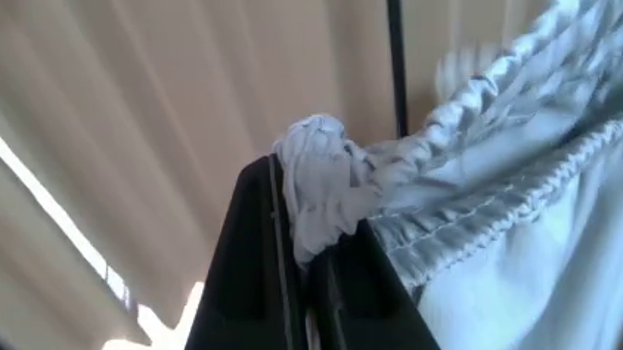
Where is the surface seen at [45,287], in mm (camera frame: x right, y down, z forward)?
(-594, 251, 1019)

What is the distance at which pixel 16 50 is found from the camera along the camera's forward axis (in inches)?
29.30

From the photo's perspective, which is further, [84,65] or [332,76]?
[332,76]

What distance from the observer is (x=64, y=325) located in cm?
109.4

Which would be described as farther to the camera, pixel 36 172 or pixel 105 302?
pixel 105 302

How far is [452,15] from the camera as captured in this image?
128.6 cm

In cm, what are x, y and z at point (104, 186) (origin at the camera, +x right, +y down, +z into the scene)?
(-42.6, 2.4, 96.2)

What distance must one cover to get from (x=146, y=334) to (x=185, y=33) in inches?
30.81

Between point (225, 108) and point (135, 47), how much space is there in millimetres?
229

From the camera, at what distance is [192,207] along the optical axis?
1113 mm

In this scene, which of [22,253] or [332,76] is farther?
[332,76]

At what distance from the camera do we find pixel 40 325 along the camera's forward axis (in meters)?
1.038

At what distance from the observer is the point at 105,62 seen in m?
0.824

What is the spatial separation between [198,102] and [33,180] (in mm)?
353

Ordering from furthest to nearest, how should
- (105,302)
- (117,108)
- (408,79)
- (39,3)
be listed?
(408,79) → (105,302) → (117,108) → (39,3)

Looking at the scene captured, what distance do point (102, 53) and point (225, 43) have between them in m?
0.238

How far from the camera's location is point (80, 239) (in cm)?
97.8

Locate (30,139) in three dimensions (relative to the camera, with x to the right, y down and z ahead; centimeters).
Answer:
(-49.5, -6.4, 80.9)

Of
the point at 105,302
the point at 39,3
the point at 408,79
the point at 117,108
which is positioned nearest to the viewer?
the point at 39,3

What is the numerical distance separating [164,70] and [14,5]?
10.93 inches

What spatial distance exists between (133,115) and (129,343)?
0.655 meters

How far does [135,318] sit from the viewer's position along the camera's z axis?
3.849 ft

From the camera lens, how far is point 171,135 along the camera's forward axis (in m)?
1.000
